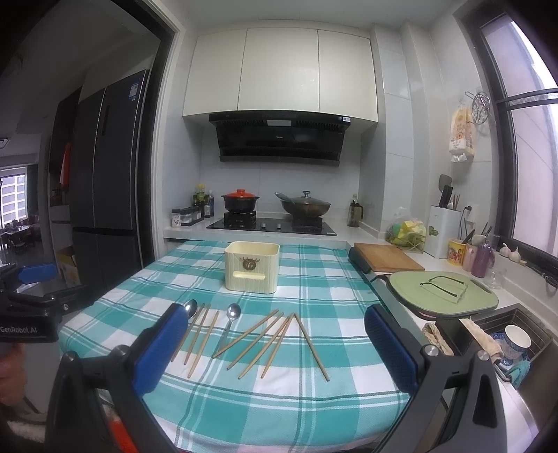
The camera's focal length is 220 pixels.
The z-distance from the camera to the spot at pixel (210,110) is 113.2 cm.
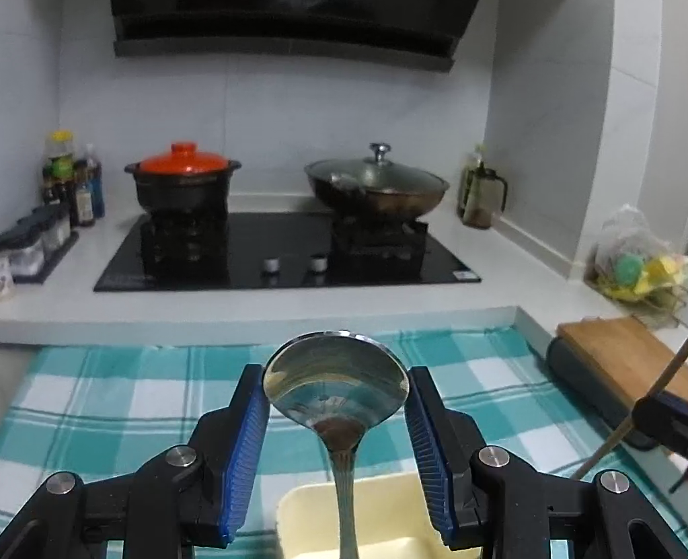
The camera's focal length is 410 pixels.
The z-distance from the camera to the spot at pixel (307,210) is 115.0 cm.
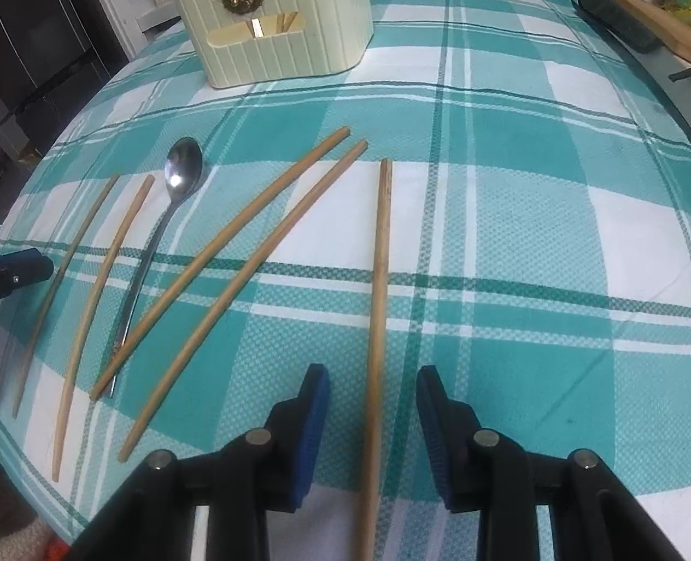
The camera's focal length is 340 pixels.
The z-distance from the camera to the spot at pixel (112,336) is 16.7 cm.
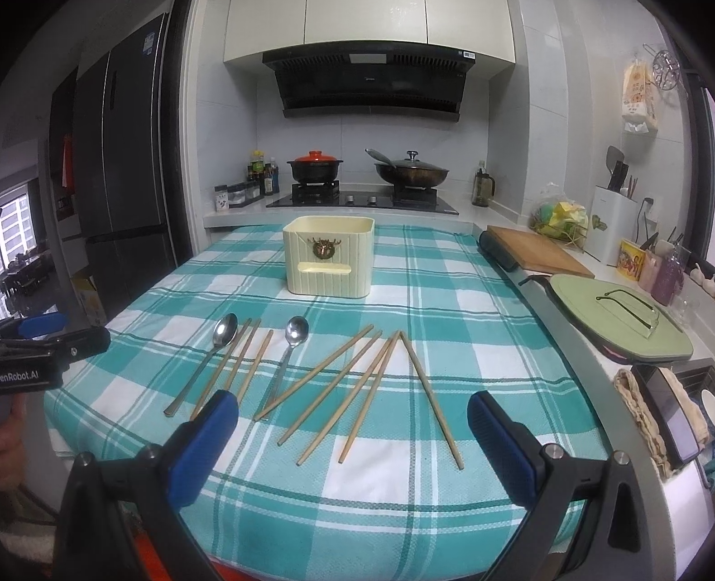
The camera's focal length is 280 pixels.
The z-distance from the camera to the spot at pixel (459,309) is 48.8 cm.
